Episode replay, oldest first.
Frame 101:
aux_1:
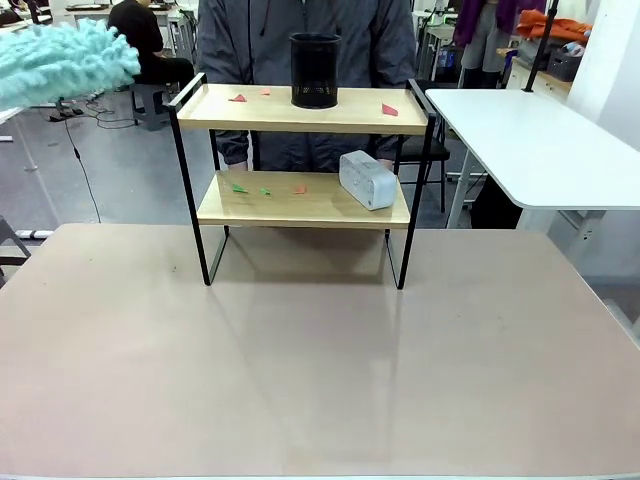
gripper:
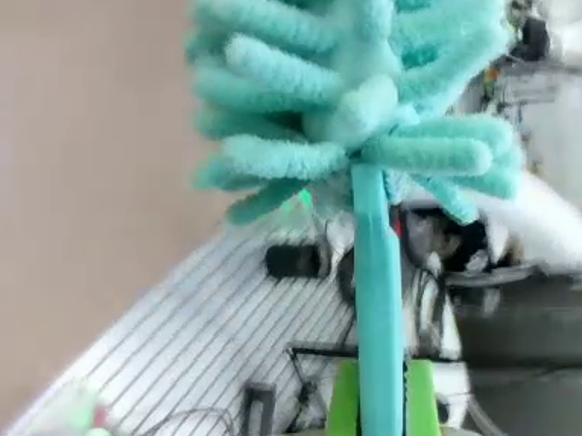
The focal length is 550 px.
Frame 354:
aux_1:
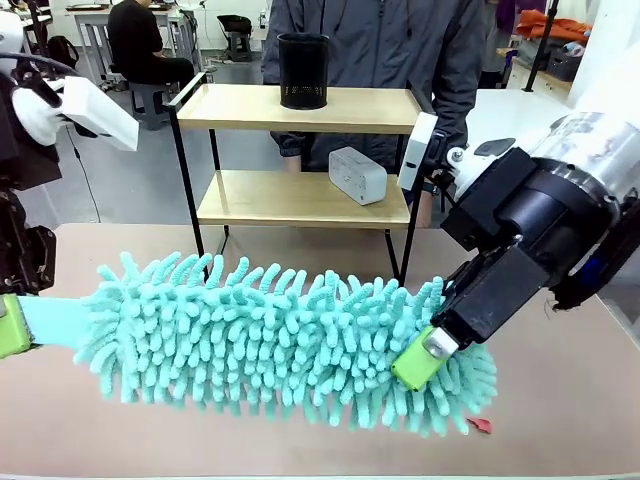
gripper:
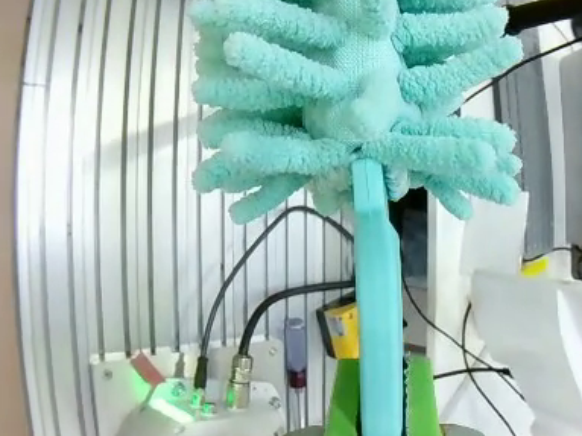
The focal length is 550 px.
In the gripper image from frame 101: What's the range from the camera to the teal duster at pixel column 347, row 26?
4.9 in
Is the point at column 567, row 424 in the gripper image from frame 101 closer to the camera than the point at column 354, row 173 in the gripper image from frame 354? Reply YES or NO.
NO
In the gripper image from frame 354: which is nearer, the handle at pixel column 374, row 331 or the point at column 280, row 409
The handle at pixel column 374, row 331
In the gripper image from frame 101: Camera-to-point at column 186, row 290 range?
33.6 in
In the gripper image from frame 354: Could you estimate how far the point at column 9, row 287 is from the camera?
15.2 in
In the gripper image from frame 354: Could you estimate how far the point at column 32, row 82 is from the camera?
20.6 in
